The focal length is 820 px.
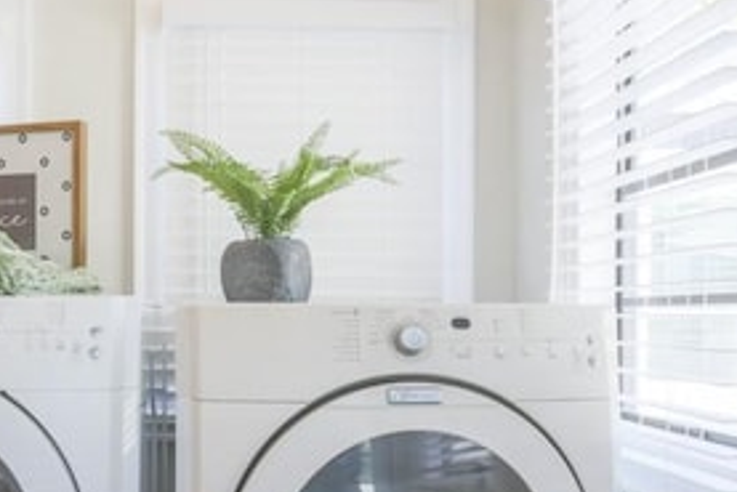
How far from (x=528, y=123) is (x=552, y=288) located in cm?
44

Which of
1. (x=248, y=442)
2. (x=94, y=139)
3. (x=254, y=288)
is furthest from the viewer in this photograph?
(x=94, y=139)

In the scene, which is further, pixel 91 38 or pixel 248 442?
pixel 91 38

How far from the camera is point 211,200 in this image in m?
2.06

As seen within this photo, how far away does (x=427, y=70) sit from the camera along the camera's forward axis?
2.18m

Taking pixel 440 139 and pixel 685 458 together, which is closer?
pixel 685 458

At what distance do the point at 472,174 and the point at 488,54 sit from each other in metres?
0.31

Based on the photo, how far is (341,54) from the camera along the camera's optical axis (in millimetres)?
2142

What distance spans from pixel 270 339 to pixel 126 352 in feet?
0.83

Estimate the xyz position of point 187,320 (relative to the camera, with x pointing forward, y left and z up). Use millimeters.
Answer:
(1212, 278, -114)

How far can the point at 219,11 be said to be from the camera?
207 centimetres

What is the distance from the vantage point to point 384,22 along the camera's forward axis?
215 centimetres

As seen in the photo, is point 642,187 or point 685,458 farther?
point 642,187

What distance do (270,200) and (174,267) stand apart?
588 mm

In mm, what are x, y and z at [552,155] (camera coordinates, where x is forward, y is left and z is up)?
(1966, -395, 194)

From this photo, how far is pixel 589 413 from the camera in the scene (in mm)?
1275

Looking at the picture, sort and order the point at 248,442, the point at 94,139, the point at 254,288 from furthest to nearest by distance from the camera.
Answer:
1. the point at 94,139
2. the point at 254,288
3. the point at 248,442

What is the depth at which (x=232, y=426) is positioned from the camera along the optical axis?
3.83 ft

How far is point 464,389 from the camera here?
1230 mm

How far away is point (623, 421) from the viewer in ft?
5.18

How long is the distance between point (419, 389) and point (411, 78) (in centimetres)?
115

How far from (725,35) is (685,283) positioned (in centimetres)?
38

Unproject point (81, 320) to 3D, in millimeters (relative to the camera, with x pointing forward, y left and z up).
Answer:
(1219, 452, -116)
